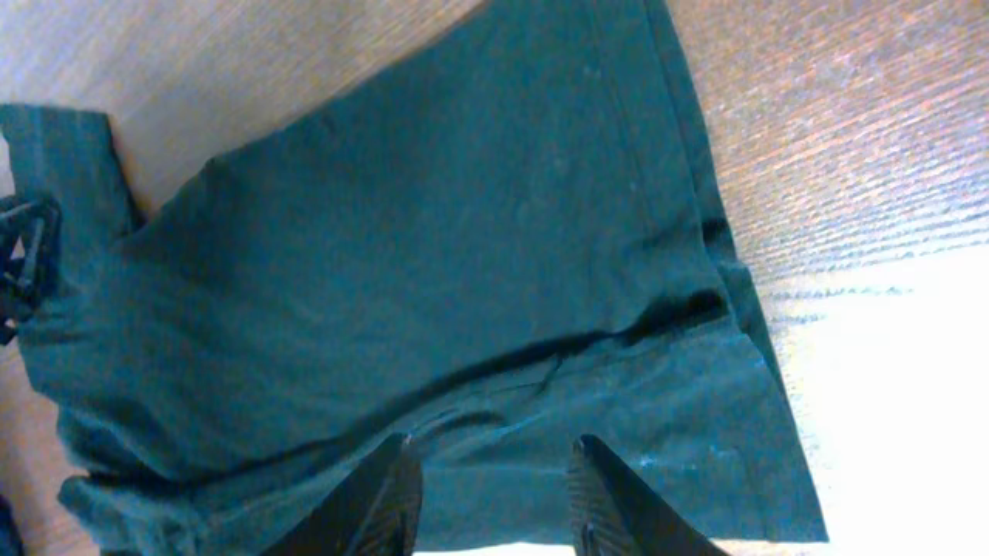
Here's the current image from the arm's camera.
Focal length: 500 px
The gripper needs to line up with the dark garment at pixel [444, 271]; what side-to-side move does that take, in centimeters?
About 2.6 cm left.
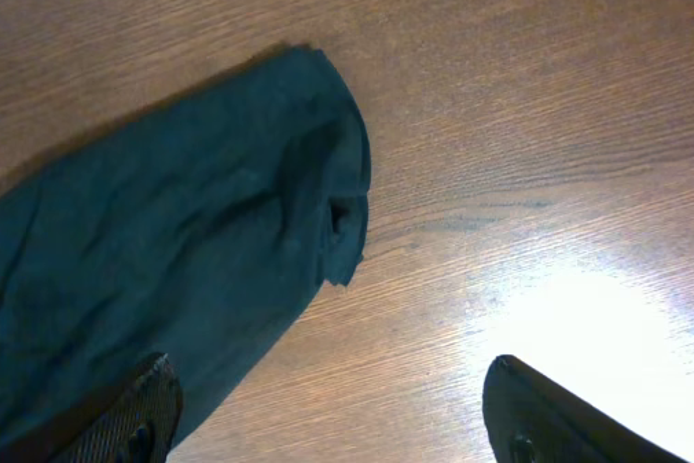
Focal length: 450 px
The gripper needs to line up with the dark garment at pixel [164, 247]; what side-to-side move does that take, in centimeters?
About 11.8 cm left.
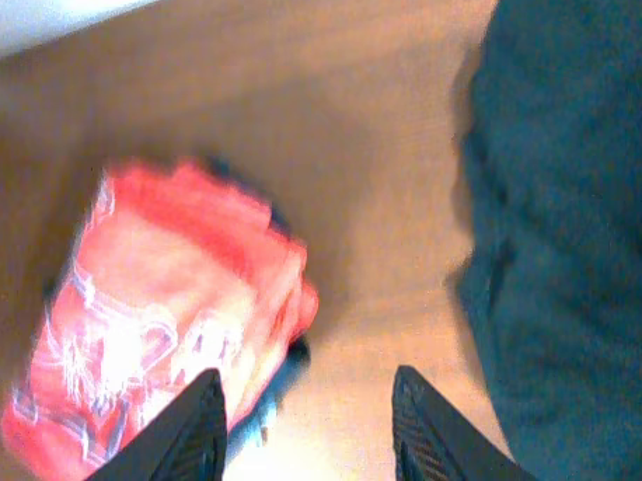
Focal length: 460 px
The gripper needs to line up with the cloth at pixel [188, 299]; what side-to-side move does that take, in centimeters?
About 9.2 cm left.
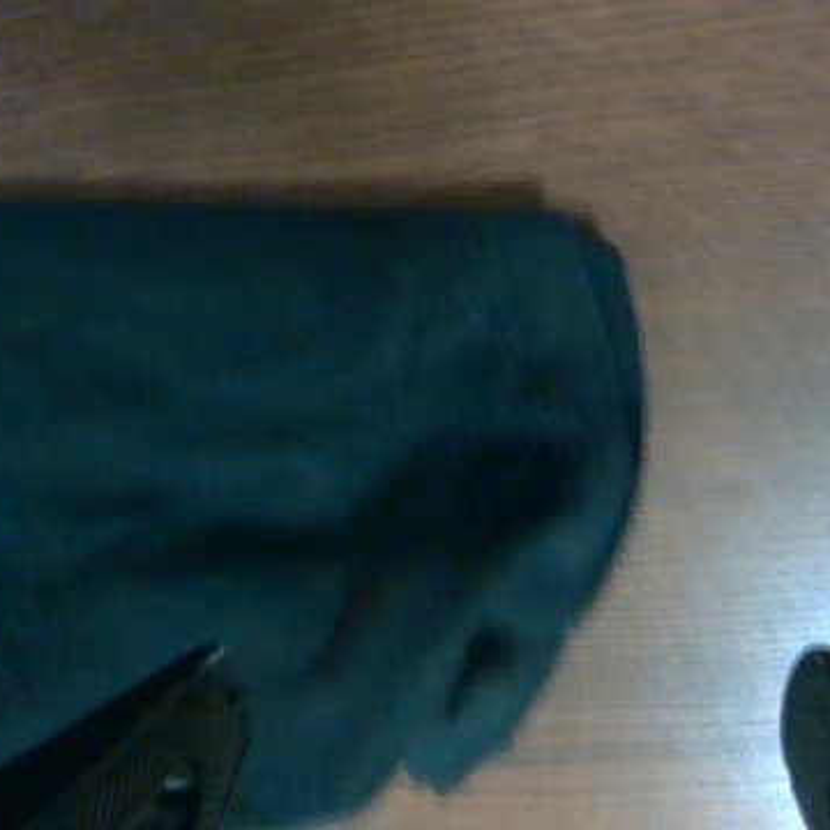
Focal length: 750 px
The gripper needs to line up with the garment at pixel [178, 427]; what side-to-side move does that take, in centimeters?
About 9.0 cm left.
